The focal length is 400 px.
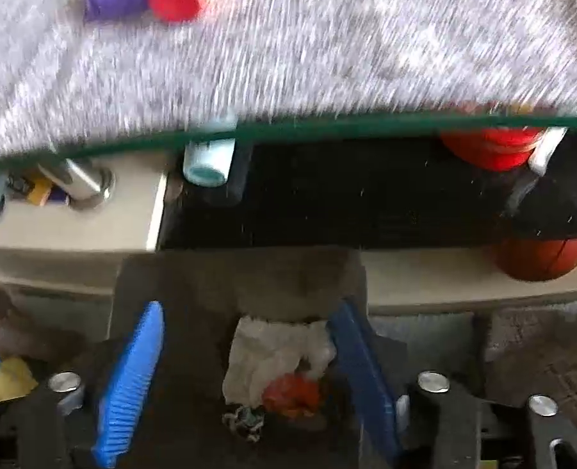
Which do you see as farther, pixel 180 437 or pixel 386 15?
pixel 180 437

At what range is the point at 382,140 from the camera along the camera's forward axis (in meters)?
0.321

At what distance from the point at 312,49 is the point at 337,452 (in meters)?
0.221

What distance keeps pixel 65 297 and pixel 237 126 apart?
0.540 metres

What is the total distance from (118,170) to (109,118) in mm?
220

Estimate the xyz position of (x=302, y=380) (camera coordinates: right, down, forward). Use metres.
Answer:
(0.019, 0.168, 0.432)

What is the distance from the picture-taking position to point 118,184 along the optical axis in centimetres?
34.0

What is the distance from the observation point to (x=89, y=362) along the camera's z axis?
82mm

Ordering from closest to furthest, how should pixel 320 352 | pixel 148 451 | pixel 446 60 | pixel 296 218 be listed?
pixel 446 60 < pixel 148 451 < pixel 296 218 < pixel 320 352

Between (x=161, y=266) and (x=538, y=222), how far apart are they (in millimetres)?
302

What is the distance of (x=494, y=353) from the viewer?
365 mm

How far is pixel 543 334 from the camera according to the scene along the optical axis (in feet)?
1.189

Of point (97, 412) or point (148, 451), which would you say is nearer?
point (97, 412)

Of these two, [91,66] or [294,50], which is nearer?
[294,50]

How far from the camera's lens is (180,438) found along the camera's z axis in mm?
245

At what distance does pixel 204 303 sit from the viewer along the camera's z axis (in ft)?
0.890

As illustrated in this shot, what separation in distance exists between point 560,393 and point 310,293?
0.667 ft

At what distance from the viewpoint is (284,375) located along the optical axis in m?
0.445

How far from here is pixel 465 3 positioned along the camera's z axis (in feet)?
0.443

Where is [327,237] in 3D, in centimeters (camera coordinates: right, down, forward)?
(3.0, 0.2, 29.8)

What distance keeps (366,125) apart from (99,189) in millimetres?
288

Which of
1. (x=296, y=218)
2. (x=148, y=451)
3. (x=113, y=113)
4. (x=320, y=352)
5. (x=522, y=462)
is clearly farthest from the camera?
(x=320, y=352)

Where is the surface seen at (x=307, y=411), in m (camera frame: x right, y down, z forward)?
(0.025, 0.198, 0.413)
